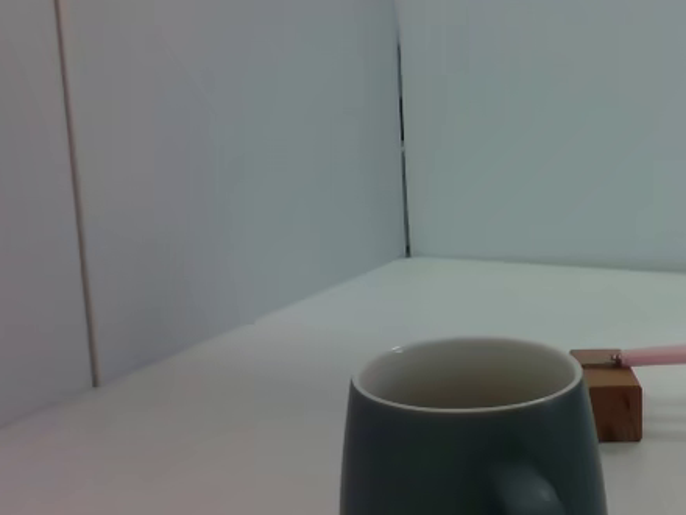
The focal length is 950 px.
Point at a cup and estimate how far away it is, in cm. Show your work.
Pixel: (473, 473)
Endpoints: (343, 456), (597, 456)
Apparent size = 597 - 343 = 254 px
Physical size ≈ 8.3 cm
Distance = focal length * physical size / apparent size = 950 * 8.3 / 254 = 31.0 cm
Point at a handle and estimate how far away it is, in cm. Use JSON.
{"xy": [532, 504], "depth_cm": 27.0}
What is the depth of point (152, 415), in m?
0.552
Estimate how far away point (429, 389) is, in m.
0.353
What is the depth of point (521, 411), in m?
0.288
